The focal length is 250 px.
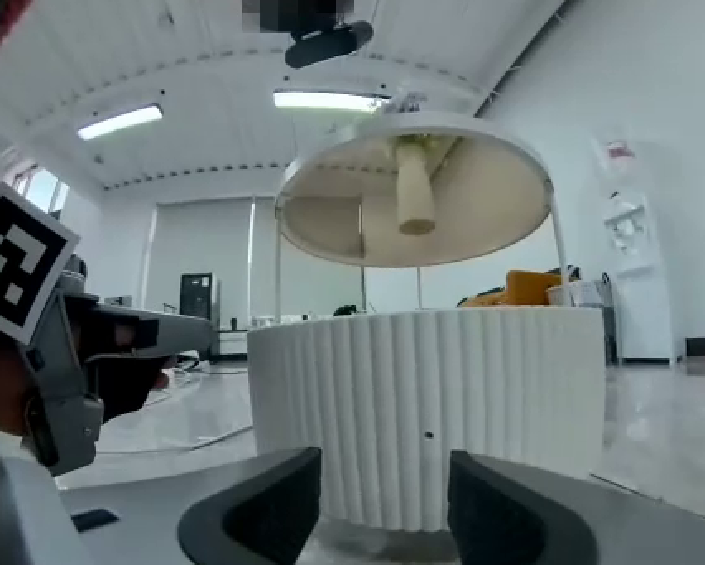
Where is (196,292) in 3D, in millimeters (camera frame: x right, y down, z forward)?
(-1778, 58, 2699)

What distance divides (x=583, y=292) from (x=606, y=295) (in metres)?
0.171

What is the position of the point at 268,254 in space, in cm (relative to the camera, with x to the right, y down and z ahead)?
(-121.7, -42.6, 369.4)

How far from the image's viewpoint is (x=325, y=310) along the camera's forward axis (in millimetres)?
3622

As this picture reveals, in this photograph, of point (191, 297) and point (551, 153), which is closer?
point (551, 153)

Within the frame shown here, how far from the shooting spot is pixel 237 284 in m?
3.556

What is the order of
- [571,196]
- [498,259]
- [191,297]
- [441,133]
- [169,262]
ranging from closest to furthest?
[441,133], [571,196], [498,259], [191,297], [169,262]

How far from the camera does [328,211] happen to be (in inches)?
20.98

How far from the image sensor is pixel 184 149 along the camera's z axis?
312.7 cm

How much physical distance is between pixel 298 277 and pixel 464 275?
2259 millimetres

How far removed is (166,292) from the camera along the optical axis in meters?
3.403

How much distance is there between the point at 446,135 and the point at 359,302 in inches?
134.58

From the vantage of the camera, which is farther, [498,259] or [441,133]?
[498,259]

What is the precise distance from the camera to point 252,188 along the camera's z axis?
3765 mm

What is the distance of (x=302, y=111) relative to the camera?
110.20 inches

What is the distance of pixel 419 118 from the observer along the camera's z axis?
11.49 inches

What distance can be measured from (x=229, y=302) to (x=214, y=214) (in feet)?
4.528

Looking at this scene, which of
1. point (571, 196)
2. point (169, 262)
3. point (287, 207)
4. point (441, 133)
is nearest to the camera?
point (441, 133)

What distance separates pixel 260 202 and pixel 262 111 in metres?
1.377

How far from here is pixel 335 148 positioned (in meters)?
0.346

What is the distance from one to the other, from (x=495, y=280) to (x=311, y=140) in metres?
2.879

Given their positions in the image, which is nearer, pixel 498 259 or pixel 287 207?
pixel 287 207

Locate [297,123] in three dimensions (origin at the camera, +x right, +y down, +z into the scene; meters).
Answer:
(-0.708, -1.968, 2.968)
